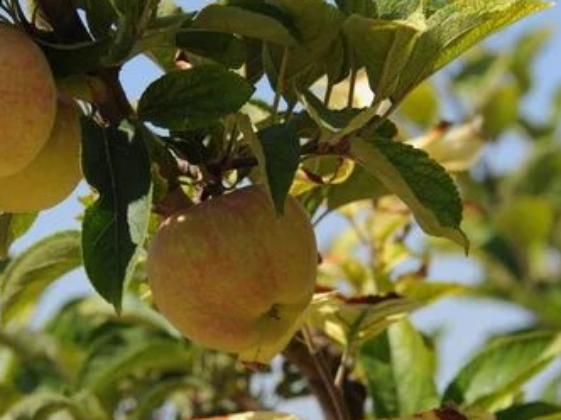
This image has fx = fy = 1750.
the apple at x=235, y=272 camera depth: 72 centimetres
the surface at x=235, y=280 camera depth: 72 centimetres
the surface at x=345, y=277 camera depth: 100 centimetres
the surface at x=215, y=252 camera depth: 72 centimetres
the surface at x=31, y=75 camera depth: 69 centimetres
